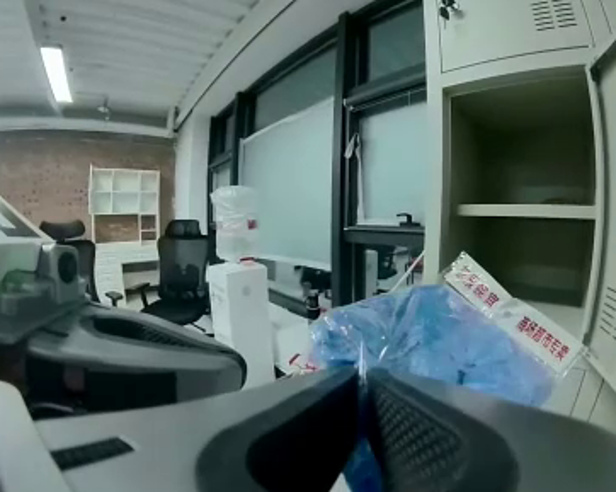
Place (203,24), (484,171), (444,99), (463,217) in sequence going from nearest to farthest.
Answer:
(444,99)
(463,217)
(484,171)
(203,24)

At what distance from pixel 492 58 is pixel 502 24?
0.230ft

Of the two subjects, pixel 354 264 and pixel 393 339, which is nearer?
pixel 393 339

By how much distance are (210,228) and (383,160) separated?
9.351ft

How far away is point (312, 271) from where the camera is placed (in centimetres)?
205.0

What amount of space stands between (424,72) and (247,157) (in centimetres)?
209.7

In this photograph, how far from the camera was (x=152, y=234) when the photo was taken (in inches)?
157.47

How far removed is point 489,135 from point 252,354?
1.676 meters

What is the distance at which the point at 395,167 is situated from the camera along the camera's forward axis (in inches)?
52.05

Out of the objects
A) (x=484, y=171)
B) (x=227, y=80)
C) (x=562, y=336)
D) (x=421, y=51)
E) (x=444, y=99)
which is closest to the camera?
(x=562, y=336)

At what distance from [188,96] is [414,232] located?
379.0cm

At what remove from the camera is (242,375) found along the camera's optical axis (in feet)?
0.440

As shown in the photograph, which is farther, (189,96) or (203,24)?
(189,96)

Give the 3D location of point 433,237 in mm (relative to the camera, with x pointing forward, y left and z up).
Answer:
(411, -216, 15)

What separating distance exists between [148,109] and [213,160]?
1.746 meters

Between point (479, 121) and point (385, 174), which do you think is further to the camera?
point (385, 174)

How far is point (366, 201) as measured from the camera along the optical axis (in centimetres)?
150.0

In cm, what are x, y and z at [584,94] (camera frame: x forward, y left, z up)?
(26.2, -49.4, 29.1)

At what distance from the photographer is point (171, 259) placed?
2.286 metres

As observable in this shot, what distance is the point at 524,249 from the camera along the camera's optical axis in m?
0.577

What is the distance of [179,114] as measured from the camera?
384.5 cm

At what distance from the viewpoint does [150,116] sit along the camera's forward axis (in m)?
3.869

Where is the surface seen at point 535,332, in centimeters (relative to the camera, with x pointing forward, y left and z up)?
(14.0, -16.6, -6.8)
